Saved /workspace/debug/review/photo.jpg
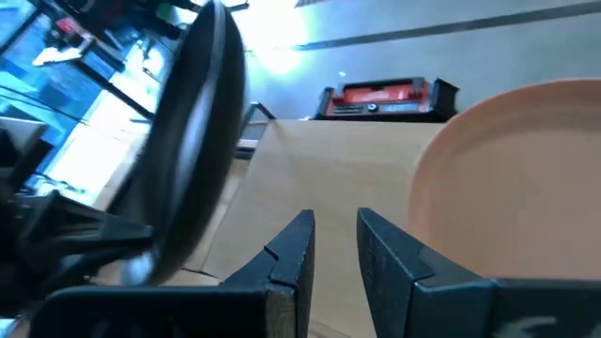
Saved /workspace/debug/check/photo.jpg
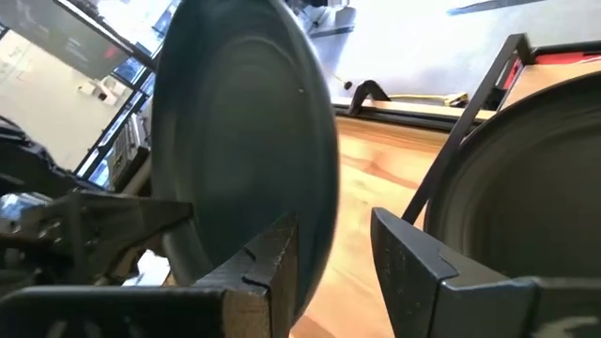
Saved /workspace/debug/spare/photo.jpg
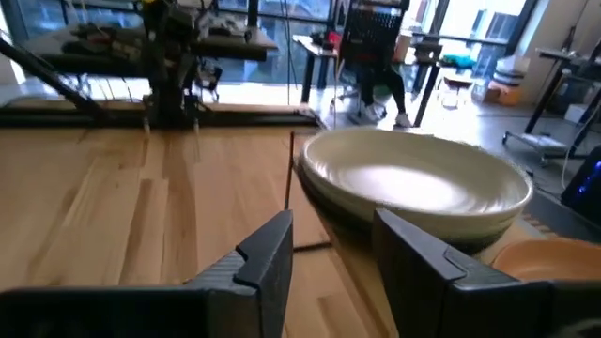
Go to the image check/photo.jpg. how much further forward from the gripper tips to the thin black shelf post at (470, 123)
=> approx. 120 mm
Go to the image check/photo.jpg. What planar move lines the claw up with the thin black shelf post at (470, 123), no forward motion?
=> 107 mm to the right, then 10 mm up
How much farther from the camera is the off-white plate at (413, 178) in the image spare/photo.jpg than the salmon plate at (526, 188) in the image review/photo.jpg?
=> 99 mm
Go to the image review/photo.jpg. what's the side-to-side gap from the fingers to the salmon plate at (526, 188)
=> 152 mm to the right
